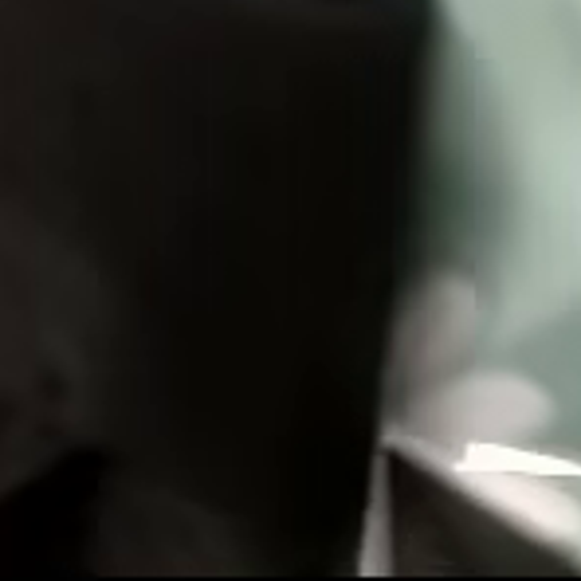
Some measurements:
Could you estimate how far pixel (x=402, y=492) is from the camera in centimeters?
17.4
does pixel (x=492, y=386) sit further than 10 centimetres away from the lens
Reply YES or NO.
YES.
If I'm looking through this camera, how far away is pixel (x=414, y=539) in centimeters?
16.7
